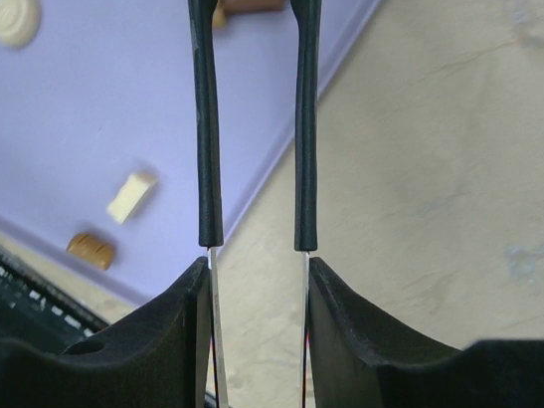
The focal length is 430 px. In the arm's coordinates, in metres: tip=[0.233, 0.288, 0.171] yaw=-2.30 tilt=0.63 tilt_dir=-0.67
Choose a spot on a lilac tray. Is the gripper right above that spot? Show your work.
Lilac tray: pixel (65, 113)
Going straight down, the gripper lands at: (273, 180)
Gap right in the image ≈ -0.141 m
Gap up in the image ≈ 0.047 m
Image right, in the arm's axes = (cos(yaw), sin(yaw)) = (cos(-2.30), sin(-2.30)) = (-0.666, -0.746)
Image up, in the arm's axes = (-sin(yaw), cos(yaw)) = (0.746, -0.666)
Move = gap right × image right + gap up × image up = -0.141 × (-0.666, -0.746) + 0.047 × (0.746, -0.666) = (0.129, 0.074) m
Goal = tip + move = (0.233, 0.288) + (0.129, 0.074) = (0.362, 0.362) m
Distance to move = √(0.129² + 0.074²) = 0.149 m
Lined up (within 0.02 m)? 0.149 ≥ 0.02, so no
